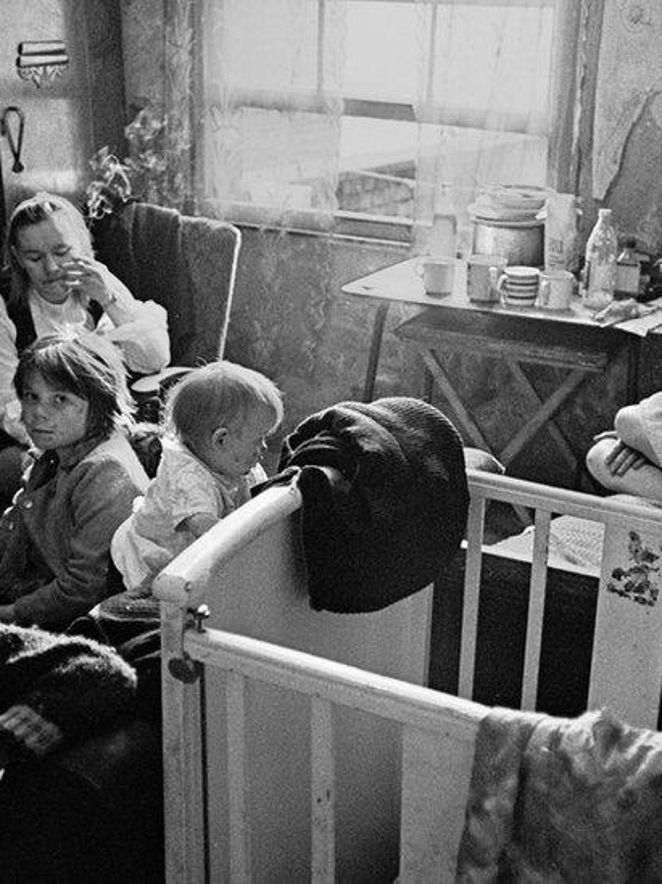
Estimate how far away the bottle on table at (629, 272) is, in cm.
359.6
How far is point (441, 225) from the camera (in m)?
3.87
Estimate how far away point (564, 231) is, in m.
3.71
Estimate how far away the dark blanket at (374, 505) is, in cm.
167.7
